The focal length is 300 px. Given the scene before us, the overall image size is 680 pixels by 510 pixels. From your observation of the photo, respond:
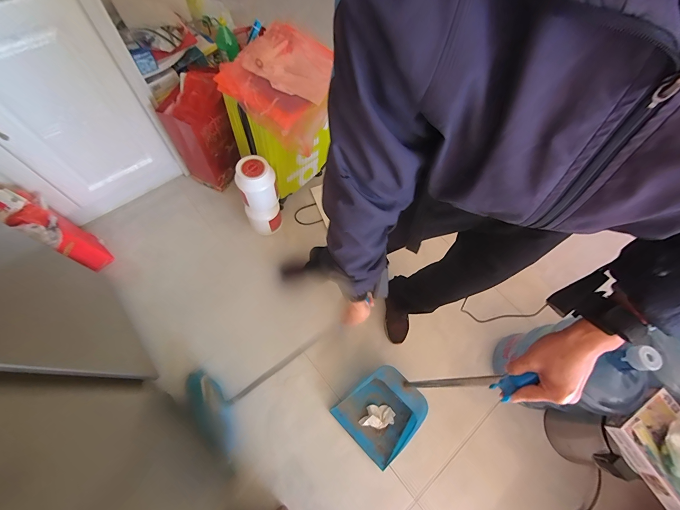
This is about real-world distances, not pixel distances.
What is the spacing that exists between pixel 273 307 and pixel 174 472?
0.567 meters

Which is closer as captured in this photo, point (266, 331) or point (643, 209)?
point (643, 209)

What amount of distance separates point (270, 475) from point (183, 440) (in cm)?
28.5

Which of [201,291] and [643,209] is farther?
[201,291]

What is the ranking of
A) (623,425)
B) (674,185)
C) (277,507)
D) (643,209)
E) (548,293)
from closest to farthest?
(674,185)
(643,209)
(623,425)
(277,507)
(548,293)

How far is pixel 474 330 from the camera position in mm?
1215

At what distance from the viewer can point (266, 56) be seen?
87.4 centimetres

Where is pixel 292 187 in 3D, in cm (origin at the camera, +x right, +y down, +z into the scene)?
(-20.1, -28.3, 124.0)

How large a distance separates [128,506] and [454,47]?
44.38 inches

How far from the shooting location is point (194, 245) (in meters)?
1.233

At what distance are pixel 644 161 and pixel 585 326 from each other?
0.239 meters

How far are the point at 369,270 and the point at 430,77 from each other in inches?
11.48

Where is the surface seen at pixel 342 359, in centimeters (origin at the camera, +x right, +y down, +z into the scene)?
(0.9, 38.2, 108.4)

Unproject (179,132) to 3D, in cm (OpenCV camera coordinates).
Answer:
(-61.4, -46.9, 113.2)

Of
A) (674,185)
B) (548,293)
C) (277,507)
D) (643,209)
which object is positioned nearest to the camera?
(674,185)

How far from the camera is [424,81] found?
0.632 feet

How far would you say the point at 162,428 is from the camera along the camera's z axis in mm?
855

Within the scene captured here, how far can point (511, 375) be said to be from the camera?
415mm

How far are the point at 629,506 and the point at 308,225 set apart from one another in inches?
55.48

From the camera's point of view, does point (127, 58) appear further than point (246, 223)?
No

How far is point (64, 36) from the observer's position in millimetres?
803

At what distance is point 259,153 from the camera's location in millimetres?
1026

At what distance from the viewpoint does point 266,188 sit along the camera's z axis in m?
1.038
